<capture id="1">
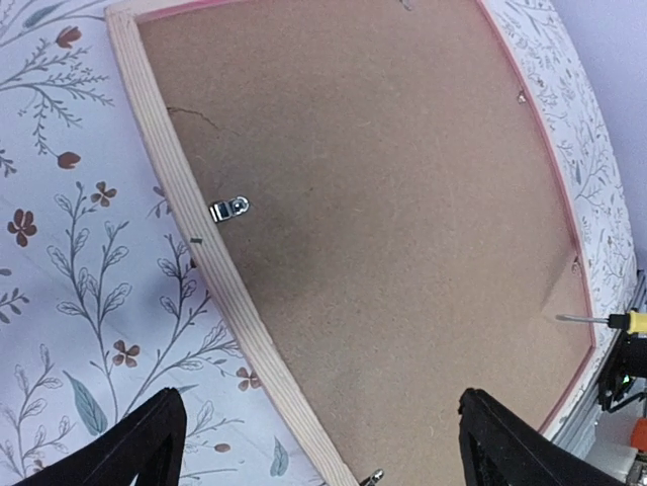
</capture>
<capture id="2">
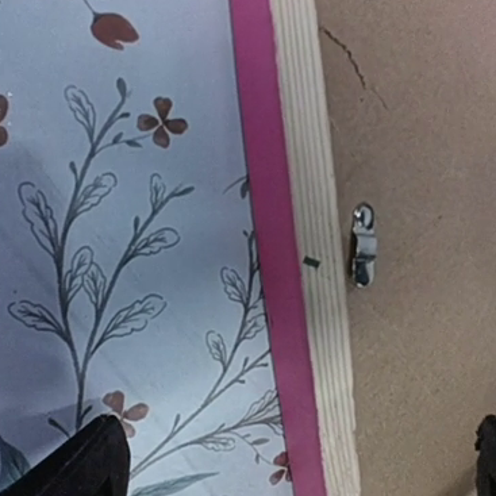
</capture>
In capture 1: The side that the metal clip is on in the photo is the left.
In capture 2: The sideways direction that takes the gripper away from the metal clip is left.
